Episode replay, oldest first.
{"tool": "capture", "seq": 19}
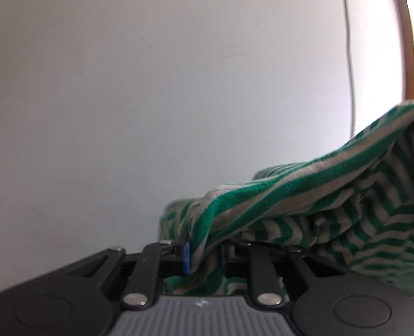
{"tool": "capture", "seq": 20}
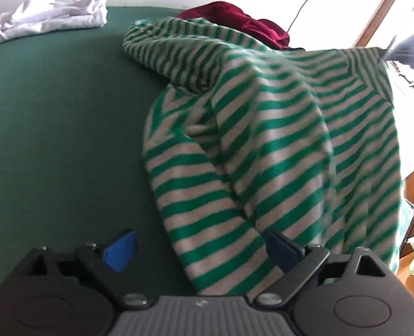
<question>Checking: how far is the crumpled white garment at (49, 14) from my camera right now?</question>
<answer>About 30 cm.</answer>
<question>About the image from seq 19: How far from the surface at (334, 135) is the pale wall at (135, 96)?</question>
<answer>Somewhere around 56 cm.</answer>
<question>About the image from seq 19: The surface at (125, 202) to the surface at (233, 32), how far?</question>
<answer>It comes to 41 cm.</answer>
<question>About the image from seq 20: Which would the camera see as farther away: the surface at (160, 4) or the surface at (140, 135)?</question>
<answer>The surface at (160, 4) is further away.</answer>
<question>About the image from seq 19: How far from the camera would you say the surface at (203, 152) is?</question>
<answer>It's 46 cm away.</answer>
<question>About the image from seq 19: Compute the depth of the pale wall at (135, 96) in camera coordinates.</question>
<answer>Roughly 37 cm from the viewpoint.</answer>
